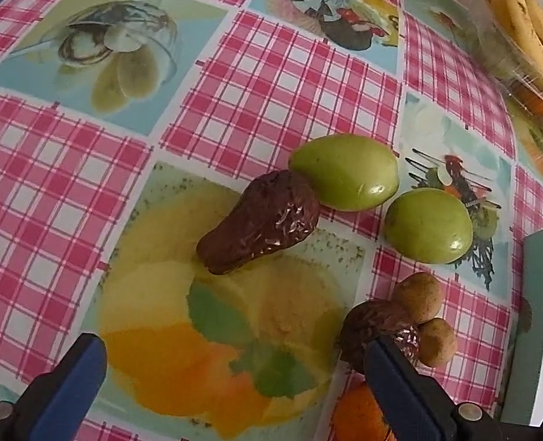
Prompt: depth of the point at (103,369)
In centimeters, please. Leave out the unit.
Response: 9.5

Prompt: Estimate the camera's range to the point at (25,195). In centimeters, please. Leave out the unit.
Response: 13.1

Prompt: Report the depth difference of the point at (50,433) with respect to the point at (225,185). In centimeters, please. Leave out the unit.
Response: -10.3

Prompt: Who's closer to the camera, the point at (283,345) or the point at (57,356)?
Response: point at (57,356)

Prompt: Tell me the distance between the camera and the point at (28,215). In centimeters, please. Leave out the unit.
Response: 12.9

